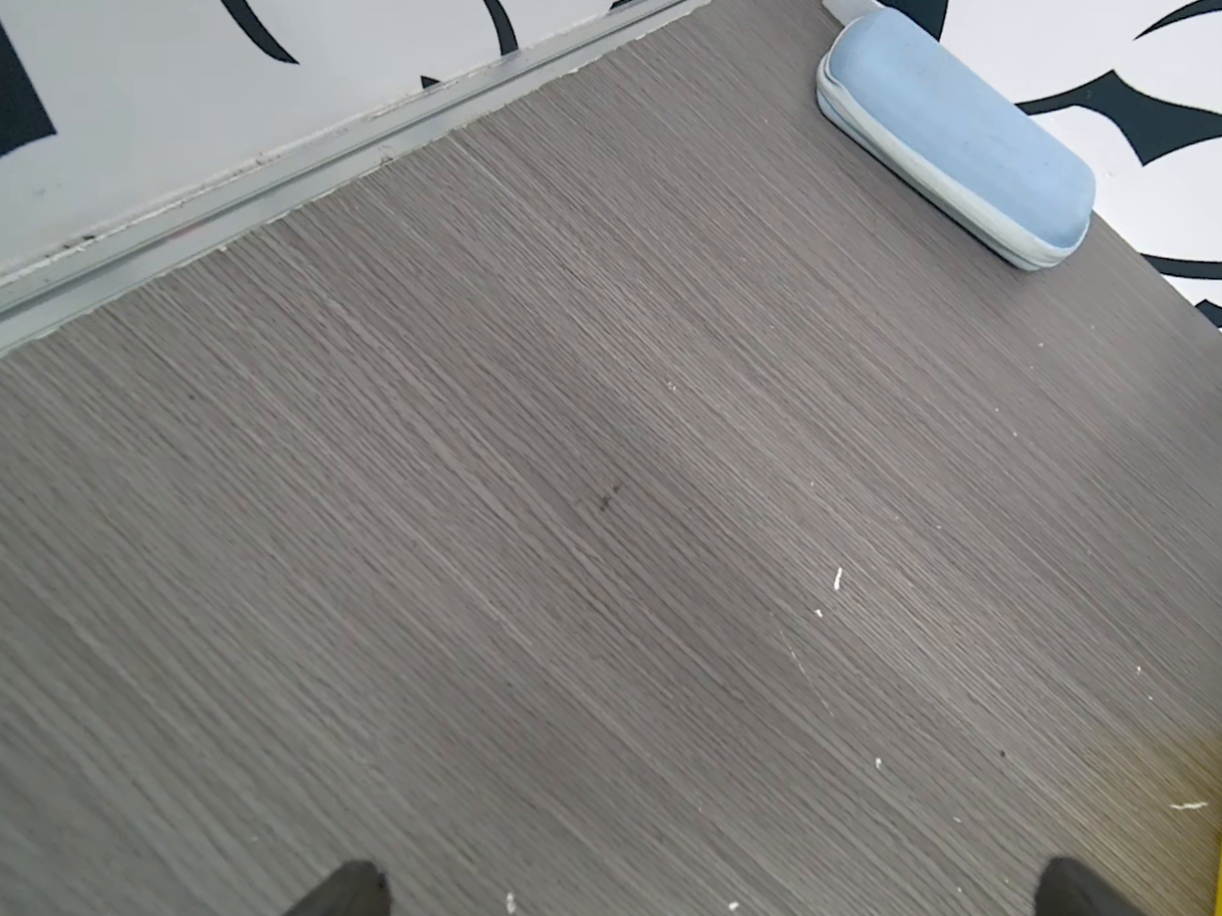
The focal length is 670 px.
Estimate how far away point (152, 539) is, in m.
0.195
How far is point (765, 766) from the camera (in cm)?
23.1
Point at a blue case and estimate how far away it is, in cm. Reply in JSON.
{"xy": [901, 91], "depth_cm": 36.6}
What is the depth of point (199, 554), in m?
0.197
